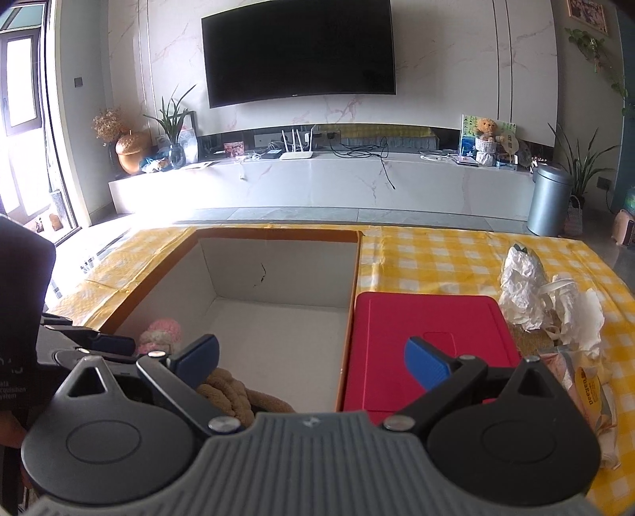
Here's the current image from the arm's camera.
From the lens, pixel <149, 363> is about 82 mm away.
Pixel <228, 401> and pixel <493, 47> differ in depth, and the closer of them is pixel <228, 401>.
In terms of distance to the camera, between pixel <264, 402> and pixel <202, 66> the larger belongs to pixel <202, 66>.
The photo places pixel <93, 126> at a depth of 1676 mm.
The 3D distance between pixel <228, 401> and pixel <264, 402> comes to 43 mm.
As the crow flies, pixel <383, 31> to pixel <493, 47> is 706 mm.
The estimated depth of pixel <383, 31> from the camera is 1231 mm.
